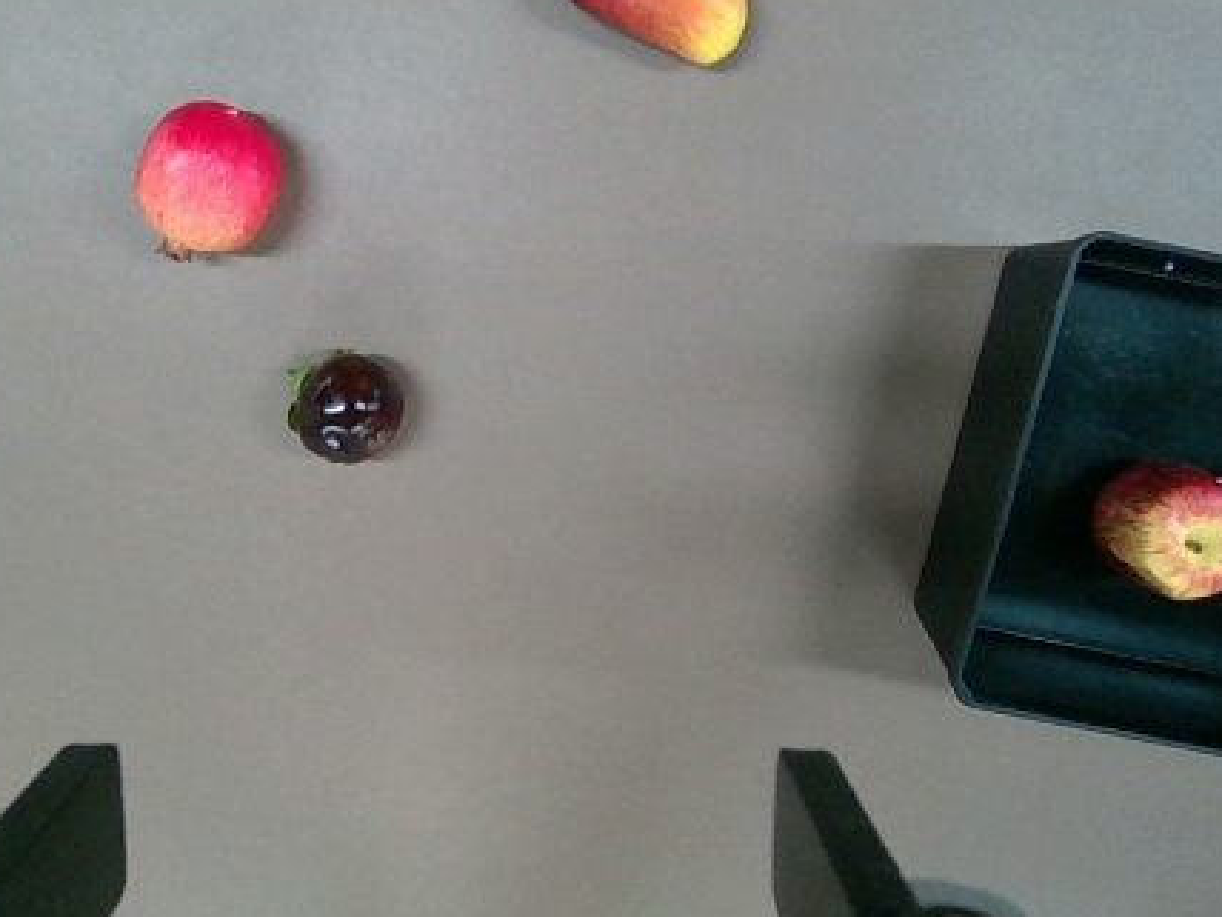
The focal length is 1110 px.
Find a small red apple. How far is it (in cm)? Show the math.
Position in the image: (1172, 527)
Opposite edges: (1147, 587), (1204, 472)
Span in pixels = sqrt((1204 - 1147)^2 + (587 - 472)^2) = 128 px
Real span ≈ 6.7 cm
Depth = focal length * real span / span in pixels = 1110 * 6.7 / 128 = 58.1 cm
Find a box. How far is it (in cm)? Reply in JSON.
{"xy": [1126, 349], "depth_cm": 61.9}
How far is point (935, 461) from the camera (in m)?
0.64
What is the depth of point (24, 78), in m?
0.62
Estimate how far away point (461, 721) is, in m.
0.68
